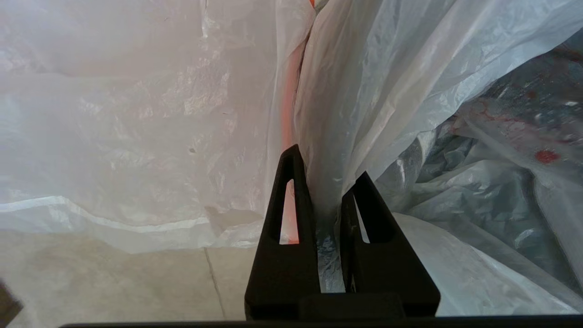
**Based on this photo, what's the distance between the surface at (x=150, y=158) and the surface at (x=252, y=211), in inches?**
4.2 in

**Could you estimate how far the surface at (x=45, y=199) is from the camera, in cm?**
29.5 cm

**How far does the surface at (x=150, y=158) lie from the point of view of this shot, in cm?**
27.5 cm

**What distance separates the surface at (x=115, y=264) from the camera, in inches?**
18.4 in

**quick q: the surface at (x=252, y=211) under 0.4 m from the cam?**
Yes

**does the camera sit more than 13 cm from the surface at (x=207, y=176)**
Yes

